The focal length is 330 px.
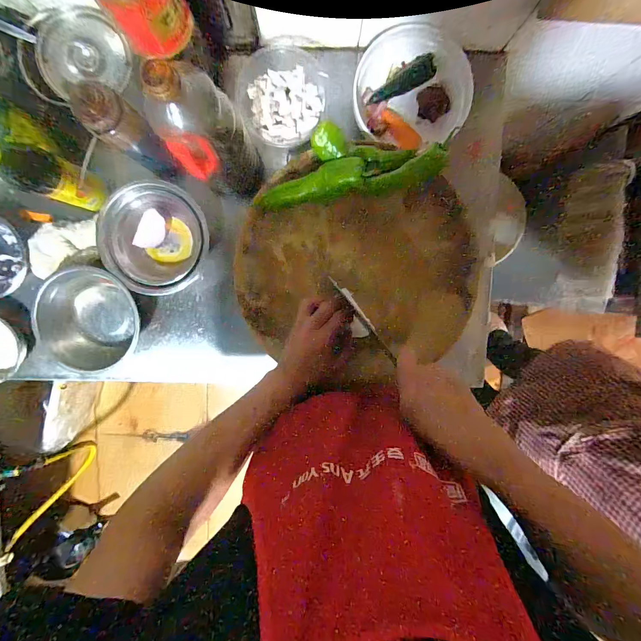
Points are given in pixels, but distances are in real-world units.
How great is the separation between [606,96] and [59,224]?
45.78 inches

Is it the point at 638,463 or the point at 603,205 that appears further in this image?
the point at 603,205

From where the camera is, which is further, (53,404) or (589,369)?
(53,404)

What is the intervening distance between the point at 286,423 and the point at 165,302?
34.9 centimetres

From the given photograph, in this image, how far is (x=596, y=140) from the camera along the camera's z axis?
2.714 feet

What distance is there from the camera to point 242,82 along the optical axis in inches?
20.81

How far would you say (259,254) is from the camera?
53.4cm

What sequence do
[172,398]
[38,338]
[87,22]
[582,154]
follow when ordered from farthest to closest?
1. [172,398]
2. [582,154]
3. [38,338]
4. [87,22]

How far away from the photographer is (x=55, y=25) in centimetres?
49.6

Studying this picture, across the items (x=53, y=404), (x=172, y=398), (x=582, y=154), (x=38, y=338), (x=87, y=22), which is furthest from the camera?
(x=172, y=398)

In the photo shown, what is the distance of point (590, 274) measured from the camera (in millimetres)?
866

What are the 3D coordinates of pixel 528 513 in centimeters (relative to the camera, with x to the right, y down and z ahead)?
(22.4, 20.8, 35.7)

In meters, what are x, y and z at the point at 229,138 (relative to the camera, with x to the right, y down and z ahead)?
(-0.120, -0.241, 0.438)

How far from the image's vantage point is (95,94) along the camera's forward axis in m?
0.408

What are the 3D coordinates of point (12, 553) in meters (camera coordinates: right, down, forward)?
(-1.066, 0.805, 1.147)

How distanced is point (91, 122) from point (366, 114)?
0.416 metres

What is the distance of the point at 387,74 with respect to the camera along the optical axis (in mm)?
572

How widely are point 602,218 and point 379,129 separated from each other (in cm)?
64.9

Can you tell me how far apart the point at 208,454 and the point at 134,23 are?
520mm

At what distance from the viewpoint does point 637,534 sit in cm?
47.8

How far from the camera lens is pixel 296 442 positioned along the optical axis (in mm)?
445

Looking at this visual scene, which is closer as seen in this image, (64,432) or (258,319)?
(258,319)

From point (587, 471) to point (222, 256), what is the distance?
0.761m
